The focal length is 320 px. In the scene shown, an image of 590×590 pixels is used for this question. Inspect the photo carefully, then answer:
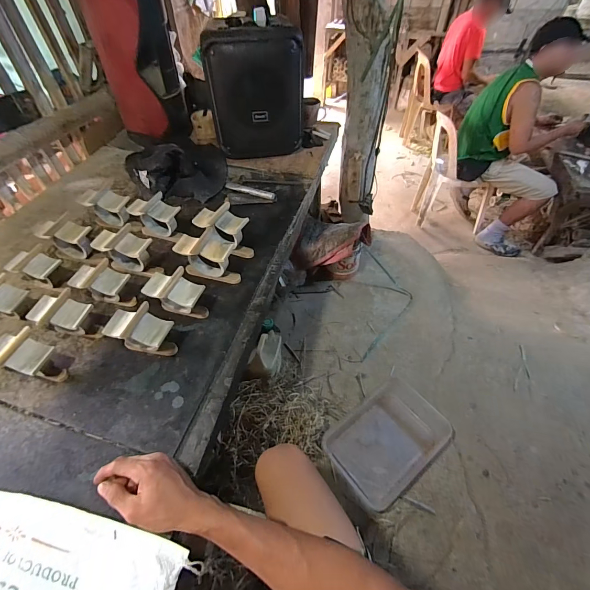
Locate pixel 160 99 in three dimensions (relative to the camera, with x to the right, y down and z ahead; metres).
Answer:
(-0.428, -0.620, 1.019)

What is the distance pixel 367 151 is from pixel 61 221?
3.443ft

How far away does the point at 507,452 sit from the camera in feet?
3.345

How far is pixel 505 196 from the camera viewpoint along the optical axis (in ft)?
7.493

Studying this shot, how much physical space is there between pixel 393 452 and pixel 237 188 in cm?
95.4

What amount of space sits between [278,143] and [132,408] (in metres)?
0.873

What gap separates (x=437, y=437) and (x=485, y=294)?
898mm

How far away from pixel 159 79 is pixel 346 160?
0.720 m

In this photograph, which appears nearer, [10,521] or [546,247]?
[10,521]

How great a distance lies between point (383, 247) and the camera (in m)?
1.660

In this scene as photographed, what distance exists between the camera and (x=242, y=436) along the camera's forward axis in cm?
87.2

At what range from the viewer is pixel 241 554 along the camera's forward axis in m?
0.395

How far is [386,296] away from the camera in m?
1.446

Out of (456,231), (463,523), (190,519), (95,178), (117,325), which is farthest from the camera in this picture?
(456,231)

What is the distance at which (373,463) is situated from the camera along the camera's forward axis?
1.013 meters

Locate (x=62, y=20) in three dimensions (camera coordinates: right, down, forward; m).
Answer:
(-0.674, -0.796, 0.932)

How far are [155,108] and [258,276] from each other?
0.728m

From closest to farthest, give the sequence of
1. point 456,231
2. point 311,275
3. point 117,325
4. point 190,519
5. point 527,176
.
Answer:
point 190,519 < point 117,325 < point 311,275 < point 527,176 < point 456,231

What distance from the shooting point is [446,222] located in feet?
7.356

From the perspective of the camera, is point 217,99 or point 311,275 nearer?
point 217,99

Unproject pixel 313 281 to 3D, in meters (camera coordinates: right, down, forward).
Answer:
(0.086, -0.064, 1.490)

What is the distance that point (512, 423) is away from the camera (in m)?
1.068

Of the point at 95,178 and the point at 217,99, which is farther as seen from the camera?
the point at 95,178
